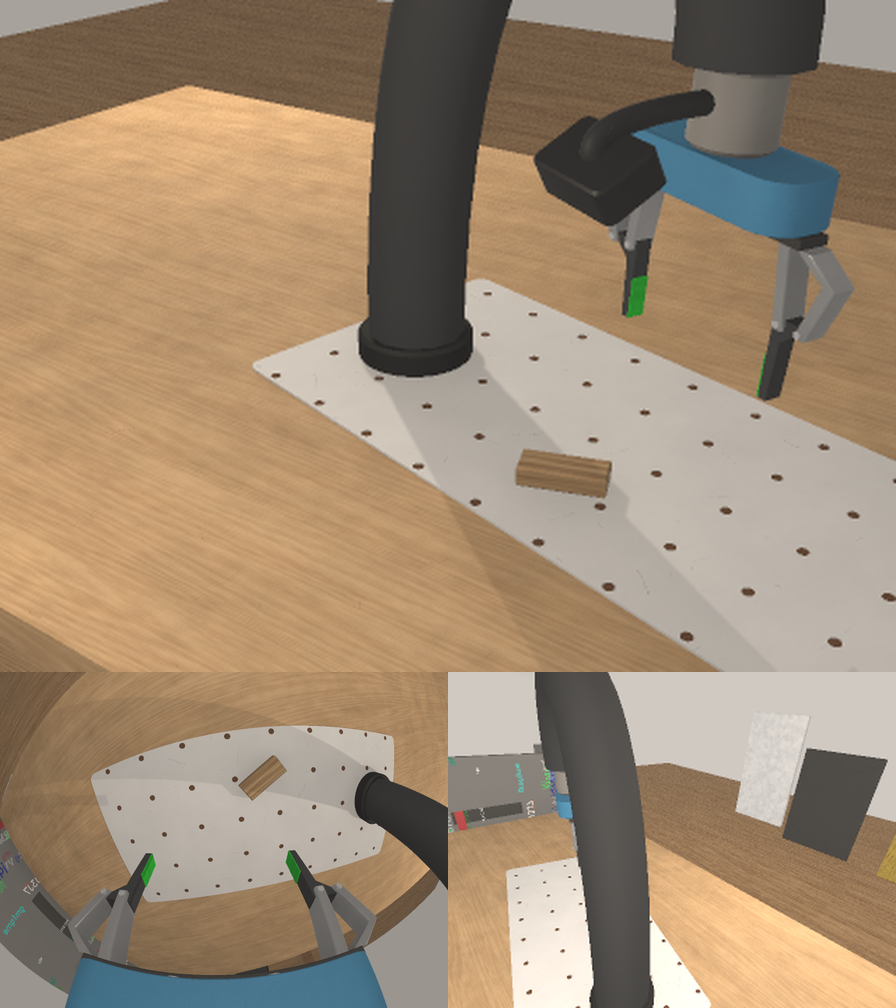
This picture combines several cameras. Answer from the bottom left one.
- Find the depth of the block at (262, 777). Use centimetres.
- 19.8 cm
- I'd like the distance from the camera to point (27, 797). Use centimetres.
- 18.7 cm
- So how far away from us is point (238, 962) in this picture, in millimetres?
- 456 mm
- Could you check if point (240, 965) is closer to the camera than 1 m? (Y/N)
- Y
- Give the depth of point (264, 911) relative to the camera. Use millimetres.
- 336 mm
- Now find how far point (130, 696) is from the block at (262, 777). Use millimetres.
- 203 mm
